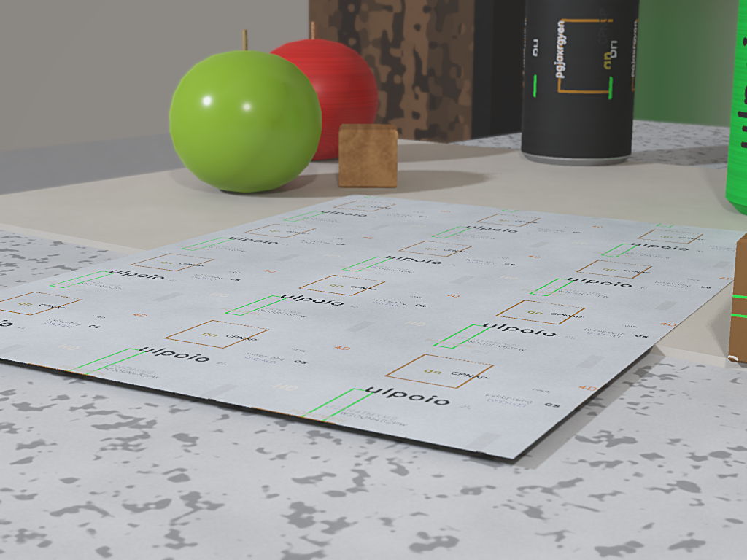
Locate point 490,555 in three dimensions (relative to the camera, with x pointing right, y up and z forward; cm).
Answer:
(2.2, -5.1, 23.5)

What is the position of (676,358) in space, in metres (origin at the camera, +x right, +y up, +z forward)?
(0.087, -0.023, 0.361)

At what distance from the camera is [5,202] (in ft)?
1.959

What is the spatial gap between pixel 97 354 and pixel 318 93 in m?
0.384

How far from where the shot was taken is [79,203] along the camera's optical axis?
59.7cm

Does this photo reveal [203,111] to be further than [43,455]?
Yes

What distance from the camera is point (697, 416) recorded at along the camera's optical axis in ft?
1.024

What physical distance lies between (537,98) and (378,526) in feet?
1.708

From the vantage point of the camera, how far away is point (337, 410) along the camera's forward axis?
1.002ft

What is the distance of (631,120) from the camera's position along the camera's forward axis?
742mm

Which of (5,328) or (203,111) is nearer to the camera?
(5,328)

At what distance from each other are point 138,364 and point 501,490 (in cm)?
12.0

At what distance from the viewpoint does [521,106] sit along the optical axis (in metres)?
2.144

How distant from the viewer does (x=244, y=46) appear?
0.619m

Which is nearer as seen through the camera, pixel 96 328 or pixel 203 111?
pixel 96 328

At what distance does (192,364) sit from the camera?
0.342m

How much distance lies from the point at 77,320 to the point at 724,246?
0.861 feet

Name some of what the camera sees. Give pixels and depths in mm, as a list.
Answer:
- block (368, 156): 643 mm
